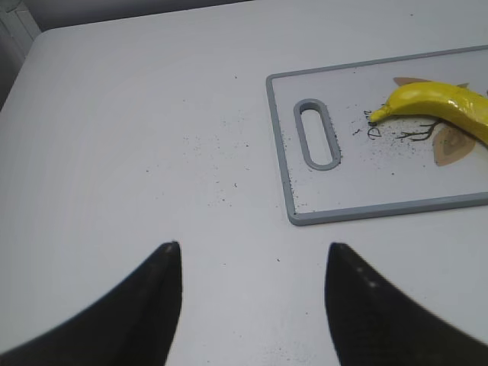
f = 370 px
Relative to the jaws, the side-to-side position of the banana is 21.7 cm right.
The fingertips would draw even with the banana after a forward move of 29.6 cm.
